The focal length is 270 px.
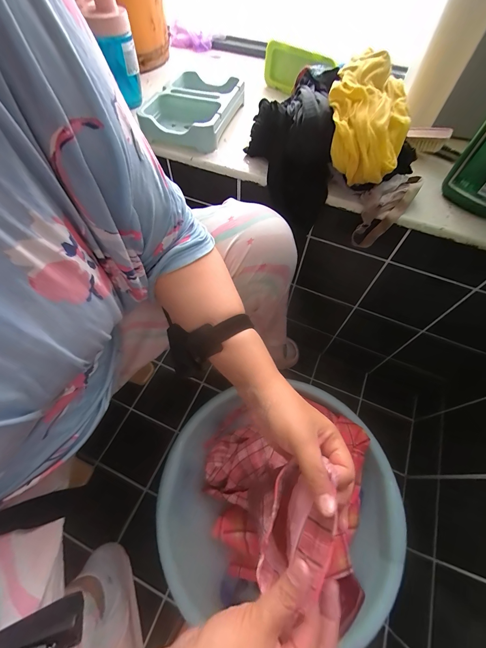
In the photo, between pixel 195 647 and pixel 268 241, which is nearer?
pixel 195 647

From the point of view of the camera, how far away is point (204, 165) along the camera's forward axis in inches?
18.57

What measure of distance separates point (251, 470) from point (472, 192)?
57.0cm

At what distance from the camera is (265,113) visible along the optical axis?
42.8 cm

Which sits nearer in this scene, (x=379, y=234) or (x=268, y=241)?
(x=268, y=241)

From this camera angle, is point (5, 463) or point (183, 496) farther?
point (183, 496)

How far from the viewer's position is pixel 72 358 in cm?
21.4

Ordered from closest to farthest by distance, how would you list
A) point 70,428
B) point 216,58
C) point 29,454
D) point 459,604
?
point 29,454
point 70,428
point 459,604
point 216,58

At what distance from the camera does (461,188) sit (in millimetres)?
403

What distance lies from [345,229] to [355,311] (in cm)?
23.6

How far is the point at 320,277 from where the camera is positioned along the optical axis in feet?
1.847

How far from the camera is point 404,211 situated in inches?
15.98

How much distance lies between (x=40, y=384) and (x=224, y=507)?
0.445 m

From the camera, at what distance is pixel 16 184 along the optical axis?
5.80 inches

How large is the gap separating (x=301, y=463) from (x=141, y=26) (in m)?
0.907

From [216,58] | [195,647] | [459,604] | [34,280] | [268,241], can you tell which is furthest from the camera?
[216,58]

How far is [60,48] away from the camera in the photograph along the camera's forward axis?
14.3 cm

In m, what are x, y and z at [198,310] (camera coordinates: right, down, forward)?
(-0.051, -0.015, 0.309)

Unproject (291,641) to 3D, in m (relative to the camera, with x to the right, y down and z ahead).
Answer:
(0.038, 0.250, 0.209)

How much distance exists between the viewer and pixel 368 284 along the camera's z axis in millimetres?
524

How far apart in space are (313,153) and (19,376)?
451 mm

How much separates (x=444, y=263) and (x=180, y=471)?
24.58 inches

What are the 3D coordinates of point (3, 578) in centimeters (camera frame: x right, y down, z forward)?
(-23.5, 24.9, 26.1)
